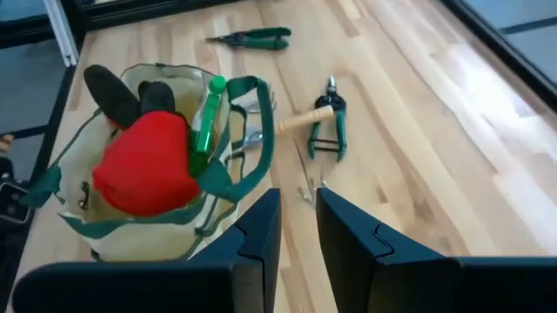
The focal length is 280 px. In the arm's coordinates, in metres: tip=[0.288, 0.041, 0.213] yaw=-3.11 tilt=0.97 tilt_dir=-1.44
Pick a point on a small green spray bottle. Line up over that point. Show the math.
Small green spray bottle: pixel (207, 126)
Where the gripper would land: (318, 294)
Error right in the picture ≈ -0.090 m
Error up in the picture ≈ 0.125 m
Picture right, in the arm's axes = (cos(yaw), sin(yaw)) = (cos(-3.11), sin(-3.11)) = (-1.000, -0.032)
Picture up, in the arm's axes = (-sin(yaw), cos(yaw)) = (0.032, -1.000)
Move = error right · picture right + error up · picture up = -0.090 · (-1.000, -0.032) + 0.125 · (0.032, -1.000) = (0.094, -0.122) m
Target = tip + move = (0.288, 0.041) + (0.094, -0.122) = (0.382, -0.081) m
Distance to move = √(0.094² + (-0.122)²) = 0.154 m
Lined up before the move (within 0.02 m)? 0.154 ≥ 0.02, so no
